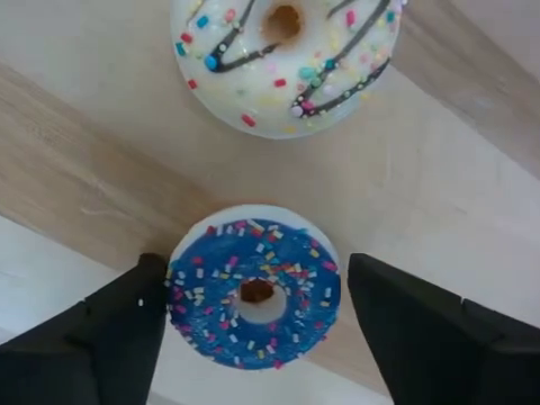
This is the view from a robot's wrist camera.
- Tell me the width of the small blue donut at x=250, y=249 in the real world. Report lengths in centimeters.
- 4.3 cm.
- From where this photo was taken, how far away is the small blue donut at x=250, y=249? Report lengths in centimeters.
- 8.8 cm.
